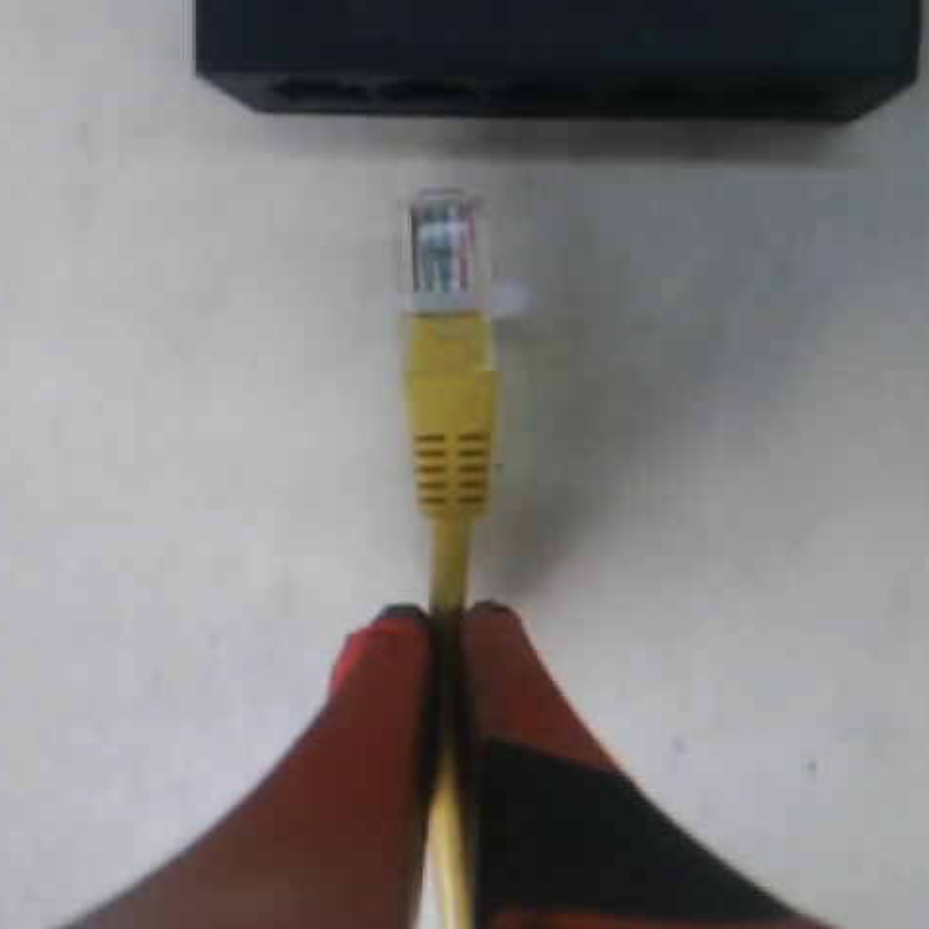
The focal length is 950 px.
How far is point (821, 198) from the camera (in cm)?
12.7
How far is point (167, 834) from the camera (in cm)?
15.0
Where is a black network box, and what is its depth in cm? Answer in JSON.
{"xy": [458, 57], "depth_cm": 10.8}
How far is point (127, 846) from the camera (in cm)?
15.1
